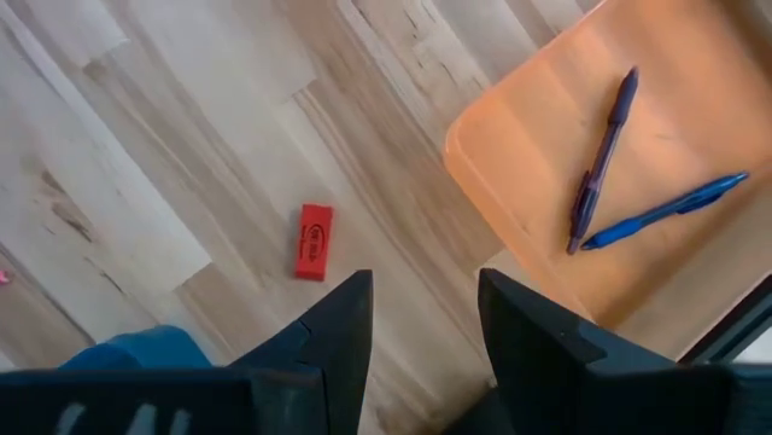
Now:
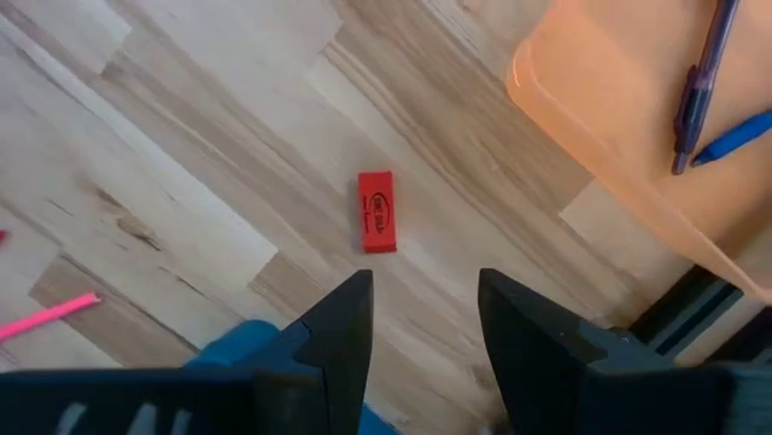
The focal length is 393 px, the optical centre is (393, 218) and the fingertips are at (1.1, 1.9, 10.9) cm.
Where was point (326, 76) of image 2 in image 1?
[292, 116]
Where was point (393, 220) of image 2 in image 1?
[326, 251]
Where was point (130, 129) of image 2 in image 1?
[97, 123]
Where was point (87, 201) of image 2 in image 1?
[28, 180]
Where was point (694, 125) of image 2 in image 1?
[585, 216]
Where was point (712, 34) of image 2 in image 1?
[601, 150]
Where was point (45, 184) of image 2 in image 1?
out of view
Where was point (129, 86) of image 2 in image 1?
[108, 85]
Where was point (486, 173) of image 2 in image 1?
[415, 225]
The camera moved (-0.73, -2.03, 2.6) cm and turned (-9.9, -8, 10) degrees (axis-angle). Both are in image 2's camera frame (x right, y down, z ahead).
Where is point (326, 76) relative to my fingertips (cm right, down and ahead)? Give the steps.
Same point in image 1: (292, 116)
Lens distortion: small
Corrected for the turn = (292, 116) rotated by (9.9, 8, -10) degrees = (322, 59)
Parallax in y = 59 - 76 = -17 px
Pixels from centre = 59 - 218 = -159 px
Depth = (focal length * move down - pixels from centre * move ahead) / parallax = (393 * (-2.03) - (-159) * 2.6) / (-17) = (-797.79 - (-413.4)) / (-17) = -384.39 / (-17) = 22.6 cm
Right of the camera = (x - centre x) * depth / focal length = (326 - 393) * 22.6 / 393 = -3.9 cm
Down from the camera = (y - centre y) * depth / focal length = (76 - 218) * 22.6 / 393 = -8.2 cm
From the fingertips = (right, down, depth) - fingertips = (-3.9, -8.2, 22.6) - (1.1, 1.9, 10.9) = (-5.0, -10.1, 11.7) cm
Is that point where the fingertips would close? no
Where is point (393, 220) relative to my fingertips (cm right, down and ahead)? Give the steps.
Same point in image 1: (326, 251)
Lens distortion: small
Corrected for the turn = (326, 251) rotated by (9.9, 8, -10) degrees = (382, 189)
Parallax in y = 189 - 220 = -31 px
Pixels from centre = 189 - 218 = -29 px
Depth = (focal length * move down - pixels from centre * move ahead) / parallax = (393 * (-2.03) - (-29) * 2.6) / (-31) = (-797.79 - (-75.4)) / (-31) = -722.39 / (-31) = 23.3 cm
Right of the camera = (x - centre x) * depth / focal length = (393 - 393) * 23.3 / 393 = 0.0 cm
Down from the camera = (y - centre y) * depth / focal length = (220 - 218) * 23.3 / 393 = 0.1 cm
From the fingertips = (right, down, depth) - fingertips = (0.0, 0.1, 23.3) - (1.1, 1.9, 10.9) = (-1.1, -1.8, 12.4) cm
Is that point where the fingertips would close? no
